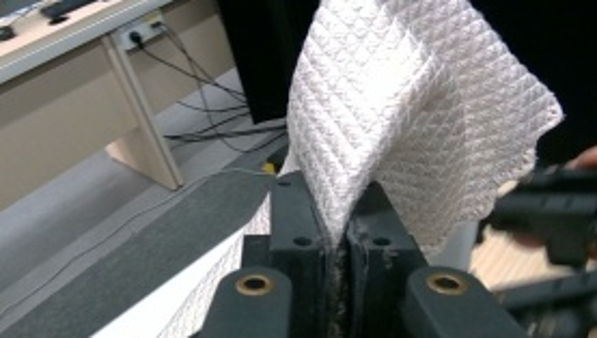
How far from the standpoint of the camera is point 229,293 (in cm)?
6.6

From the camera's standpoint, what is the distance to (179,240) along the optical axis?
5.369 ft

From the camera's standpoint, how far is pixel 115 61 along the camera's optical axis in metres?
1.549

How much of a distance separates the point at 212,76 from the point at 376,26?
1847mm

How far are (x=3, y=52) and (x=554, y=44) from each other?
142.6 cm

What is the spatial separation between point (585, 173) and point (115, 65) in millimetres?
1574

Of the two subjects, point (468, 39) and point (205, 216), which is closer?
point (468, 39)

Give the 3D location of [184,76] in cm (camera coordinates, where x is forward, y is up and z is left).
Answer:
(179.3, 35.6, 44.1)

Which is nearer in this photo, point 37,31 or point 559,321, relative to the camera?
point 559,321

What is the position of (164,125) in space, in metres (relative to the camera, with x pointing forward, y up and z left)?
(2.379, 0.220, 0.685)

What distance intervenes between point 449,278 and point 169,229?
5.646 feet

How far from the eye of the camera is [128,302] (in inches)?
56.98

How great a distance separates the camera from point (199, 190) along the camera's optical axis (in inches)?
73.08

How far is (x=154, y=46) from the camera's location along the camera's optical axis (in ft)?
5.374

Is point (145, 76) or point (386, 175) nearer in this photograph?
point (386, 175)

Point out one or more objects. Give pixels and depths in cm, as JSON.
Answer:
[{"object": "cloth", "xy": [410, 102], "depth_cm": 9.3}]

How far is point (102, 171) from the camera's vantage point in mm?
2167

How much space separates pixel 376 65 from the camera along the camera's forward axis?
95mm
